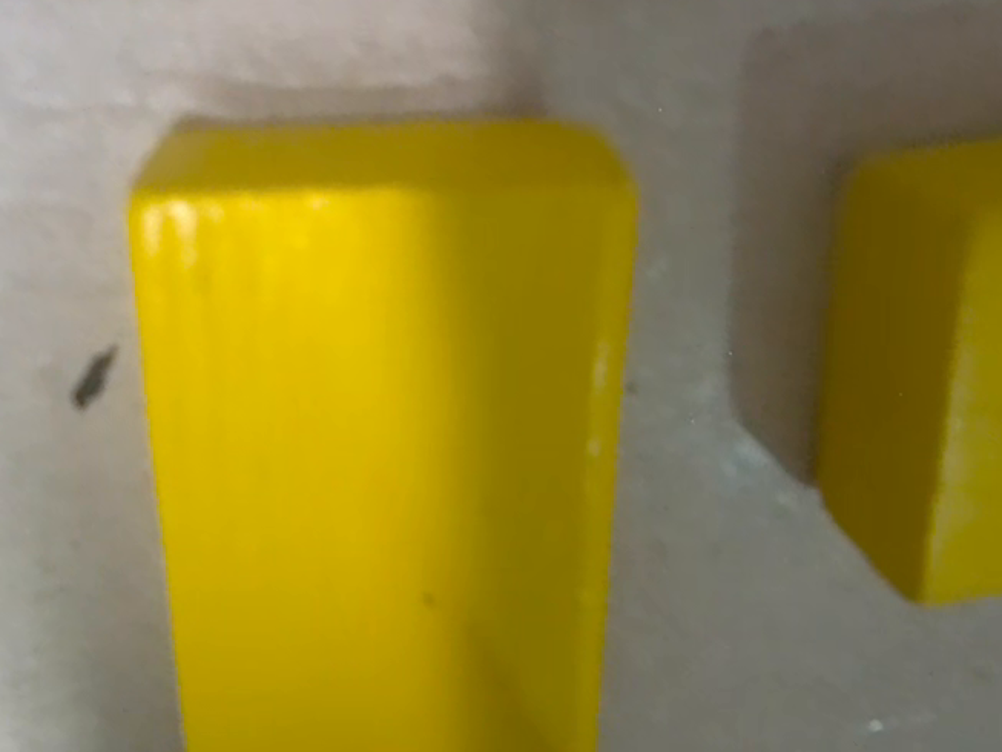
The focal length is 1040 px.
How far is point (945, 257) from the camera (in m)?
0.069
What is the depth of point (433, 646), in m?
0.072
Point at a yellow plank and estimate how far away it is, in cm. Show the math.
Position in the image: (408, 540)
Opposite edges: (178, 674), (599, 660)
Apparent size = sqrt((599 - 178)**2 + (674 - 660)**2) = 421 px
Physical size ~ 3.0 cm
Distance from the camera = focal length * physical size / apparent size = 1040 * 3.0 / 421 = 7.4 cm
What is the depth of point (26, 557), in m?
0.081
